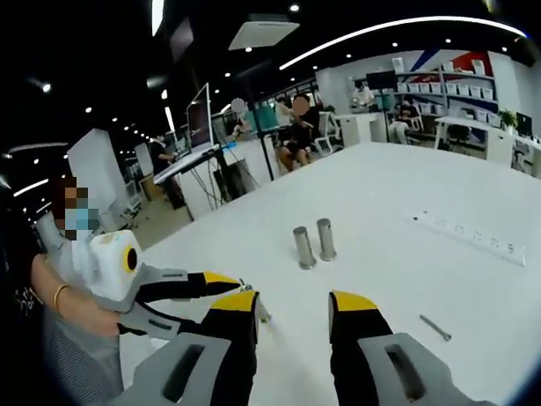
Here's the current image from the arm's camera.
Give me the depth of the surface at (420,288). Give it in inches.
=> 6.2 inches
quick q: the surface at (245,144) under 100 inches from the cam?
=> Yep
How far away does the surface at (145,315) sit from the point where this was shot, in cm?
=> 12.3 centimeters
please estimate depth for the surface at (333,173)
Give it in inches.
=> 22.5 inches
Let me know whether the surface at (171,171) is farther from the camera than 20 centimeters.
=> Yep
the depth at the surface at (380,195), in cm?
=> 37.6 centimeters
